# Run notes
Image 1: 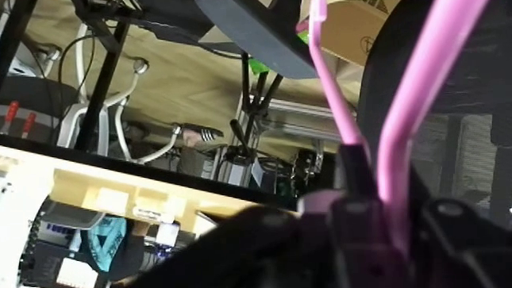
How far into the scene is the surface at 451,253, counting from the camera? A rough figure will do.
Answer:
0.1 metres
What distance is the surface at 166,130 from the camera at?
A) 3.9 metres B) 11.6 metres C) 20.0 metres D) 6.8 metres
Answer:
A
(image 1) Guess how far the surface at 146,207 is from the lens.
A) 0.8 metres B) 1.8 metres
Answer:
B
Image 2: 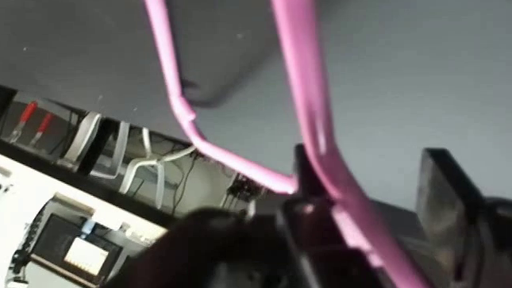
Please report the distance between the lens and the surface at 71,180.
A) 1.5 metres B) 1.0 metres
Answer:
A
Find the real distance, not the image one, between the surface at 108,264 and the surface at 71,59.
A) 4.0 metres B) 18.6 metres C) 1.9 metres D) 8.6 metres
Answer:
A
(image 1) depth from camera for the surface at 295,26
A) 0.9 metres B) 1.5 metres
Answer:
A
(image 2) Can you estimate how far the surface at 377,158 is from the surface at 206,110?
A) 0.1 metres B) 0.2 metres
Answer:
A
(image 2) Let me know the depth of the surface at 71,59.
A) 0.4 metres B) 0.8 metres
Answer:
A
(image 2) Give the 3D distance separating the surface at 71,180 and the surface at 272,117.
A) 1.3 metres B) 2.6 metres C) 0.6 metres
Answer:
A
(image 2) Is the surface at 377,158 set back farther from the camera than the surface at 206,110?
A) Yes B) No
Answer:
B
